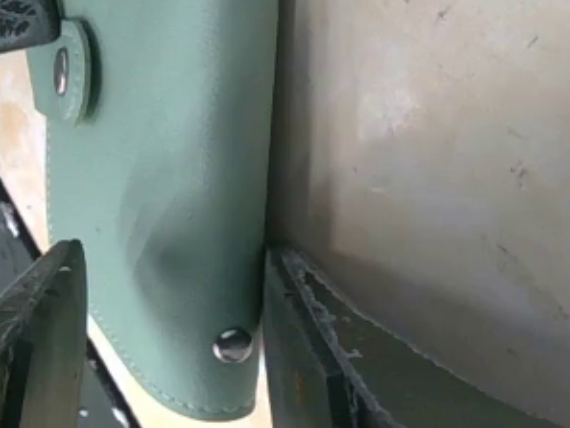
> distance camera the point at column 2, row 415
8.0 centimetres
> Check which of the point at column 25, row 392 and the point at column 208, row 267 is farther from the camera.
the point at column 208, row 267
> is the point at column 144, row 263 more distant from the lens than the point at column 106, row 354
nope
